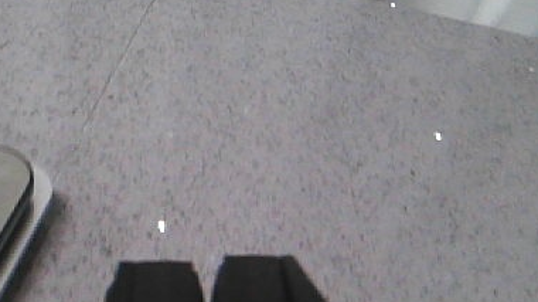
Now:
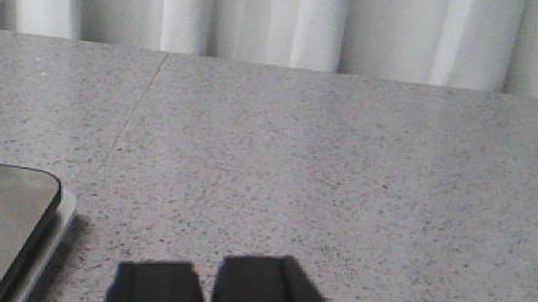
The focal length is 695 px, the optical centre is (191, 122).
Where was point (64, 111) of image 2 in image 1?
[50, 34]
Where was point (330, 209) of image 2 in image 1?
[347, 200]
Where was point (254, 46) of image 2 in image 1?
out of view
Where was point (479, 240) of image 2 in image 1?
[512, 257]
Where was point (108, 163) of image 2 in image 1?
[96, 117]
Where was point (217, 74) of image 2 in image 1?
out of view
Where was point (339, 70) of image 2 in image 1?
out of view
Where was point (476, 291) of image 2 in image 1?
out of view
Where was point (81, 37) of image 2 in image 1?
out of view
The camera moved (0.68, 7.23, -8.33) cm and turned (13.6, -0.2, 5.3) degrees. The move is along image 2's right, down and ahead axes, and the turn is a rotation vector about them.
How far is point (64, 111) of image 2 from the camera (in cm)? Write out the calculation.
In image 1: (50, 34)
Lens distortion: small
Corrected for the turn = (50, 34) rotated by (-13.6, 0.2, -5.3) degrees = (53, 213)
Shift in y = 213 − 111 = 102 px
Pixels from centre = 213 − 122 = 91 px
Depth = (focal length × move down − pixels from centre × move ahead) ÷ shift = (695 × 7.23 − 91 × (-8.33)) ÷ 102 = (5024.85 − (-758.03)) ÷ 102 = 5782.88 ÷ 102 = 56.7 cm
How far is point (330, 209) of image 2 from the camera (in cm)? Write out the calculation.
In image 1: (347, 200)
Lens distortion: small
Corrected for the turn = (347, 200) rotated by (-13.6, 0.2, -5.3) degrees = (373, 359)
Shift in y = 359 − 209 = 150 px
Pixels from centre = 359 − 122 = 237 px
Depth = (focal length × move down − pixels from centre × move ahead) ÷ shift = (695 × 7.23 − 237 × (-8.33)) ÷ 150 = (5024.85 − (-1974.21)) ÷ 150 = 6999.06 ÷ 150 = 46.7 cm
